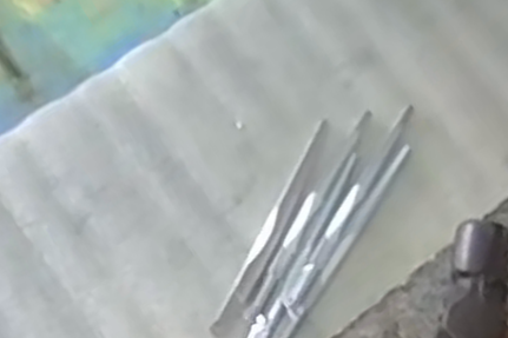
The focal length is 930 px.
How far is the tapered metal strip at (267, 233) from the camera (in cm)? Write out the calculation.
Opposite edges: (327, 129), (215, 337)
Real span ≈ 9.7 cm
Apparent span = √((327 - 215)² + (337 - 129)²) = 236 px
Distance from the camera = focal length · real span / apparent span = 930 · 9.7 / 236 = 38.2 cm
